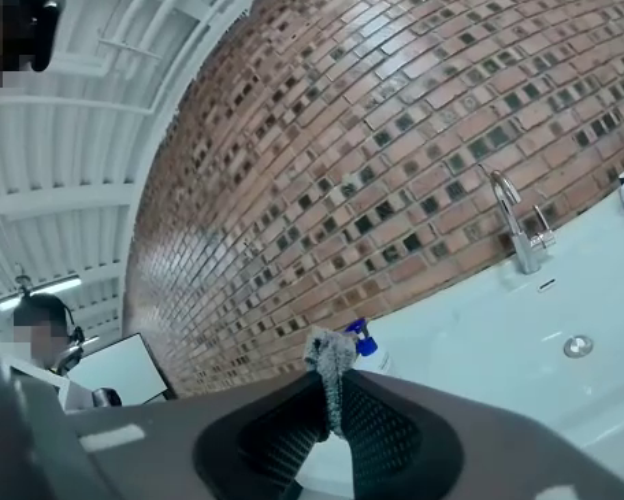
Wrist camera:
1. Judging by depth only, is the small grey cloth located at (329, 356) nearer to the viewer than the surface at (216, 339)? True or false?
true
2. Judging by depth only, is the surface at (144, 266) nearer to the viewer than the surface at (342, 359)? True or false?
false
3. Judging by depth only, is the surface at (197, 276) nearer to the viewer than the surface at (430, 325)? True or false?
false
4. Judging by depth only, is the surface at (442, 145) nearer to the viewer than the surface at (378, 289)? True or false?
true
5. Can you measure the surface at (144, 266) to the surface at (197, 276), in cm?
117.5cm
6. What distance separates the surface at (442, 145) from the small grey cloth located at (329, 356), in cm?
60.8cm
7. Based on this photo, what's the distance between the surface at (216, 339) and the surface at (378, 289), in cm?
110.3cm
